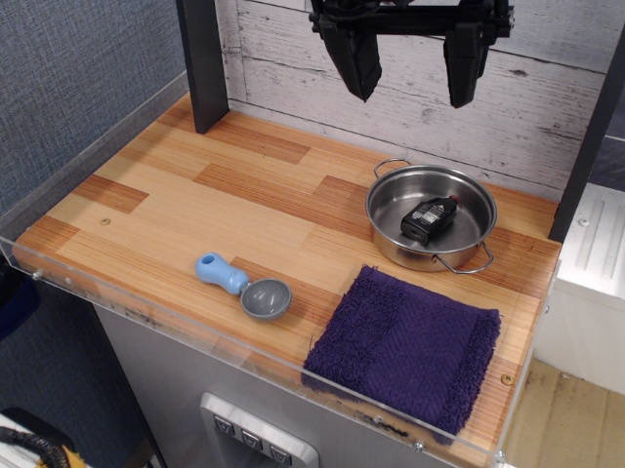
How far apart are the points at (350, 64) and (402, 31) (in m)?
0.033
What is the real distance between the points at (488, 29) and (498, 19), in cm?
0.7
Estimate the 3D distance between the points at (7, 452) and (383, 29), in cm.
26.5
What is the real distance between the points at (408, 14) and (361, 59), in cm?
3.9
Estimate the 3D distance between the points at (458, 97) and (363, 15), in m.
0.063
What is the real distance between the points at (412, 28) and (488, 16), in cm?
3.7
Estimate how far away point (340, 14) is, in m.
0.297
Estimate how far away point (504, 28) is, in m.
0.269
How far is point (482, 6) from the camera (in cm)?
27.0
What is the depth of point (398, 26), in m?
0.291
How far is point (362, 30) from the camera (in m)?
0.302
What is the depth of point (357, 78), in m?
0.319
